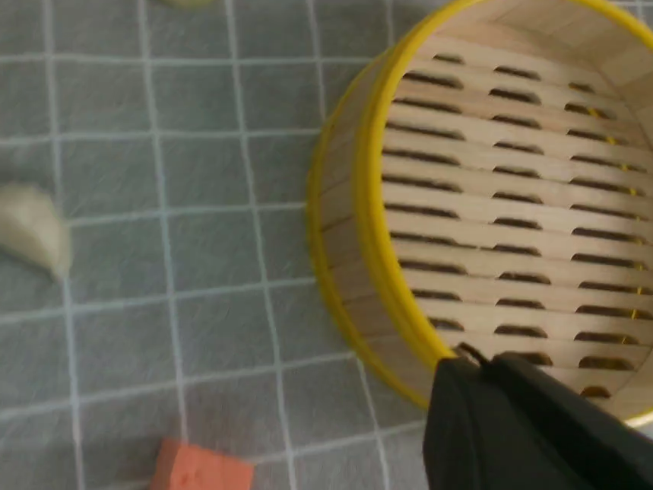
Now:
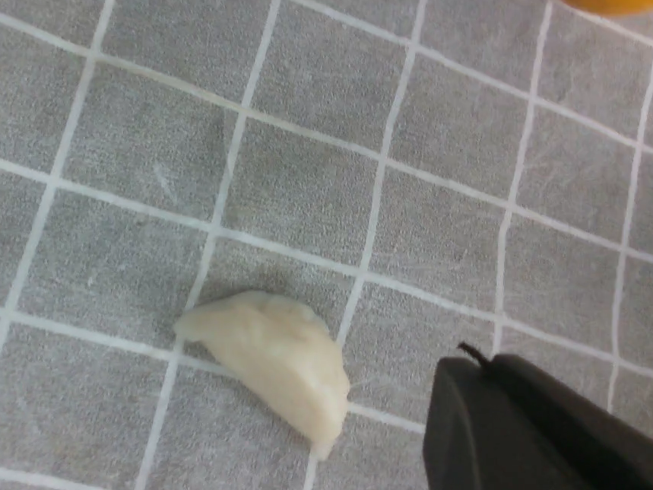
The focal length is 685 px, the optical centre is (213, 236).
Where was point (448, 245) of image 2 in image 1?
[111, 99]
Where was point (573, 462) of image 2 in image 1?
on the gripper
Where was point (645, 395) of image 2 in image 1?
[279, 146]
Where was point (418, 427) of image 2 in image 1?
[126, 216]
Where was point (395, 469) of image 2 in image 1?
[121, 243]
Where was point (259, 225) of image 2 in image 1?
out of view
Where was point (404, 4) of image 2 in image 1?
out of view
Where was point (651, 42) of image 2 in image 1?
out of view
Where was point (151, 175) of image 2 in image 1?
out of view
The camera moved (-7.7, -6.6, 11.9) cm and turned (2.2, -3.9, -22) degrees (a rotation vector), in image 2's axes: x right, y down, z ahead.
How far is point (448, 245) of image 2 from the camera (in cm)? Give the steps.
Match in image 1: (111, 99)
Lens distortion: small
With the camera's turn undone = (111, 99) rotated by (-2.2, 3.9, 22) degrees = (211, 107)
Disparity in x = 211 − 448 = -237 px
Pixels from centre = 211 − 213 = -2 px
Depth = (focal length × move right − pixels from centre × move ahead) / disparity = (685 × (-7.7) − (-2) × 11.9) / (-237) = (-5274.5 − (-23.8)) / (-237) = -5250.7 / (-237) = 22.2 cm
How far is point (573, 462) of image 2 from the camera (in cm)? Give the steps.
Match in image 1: it moves with the camera, so can't triangulate
Depth ≈ 8.7 cm
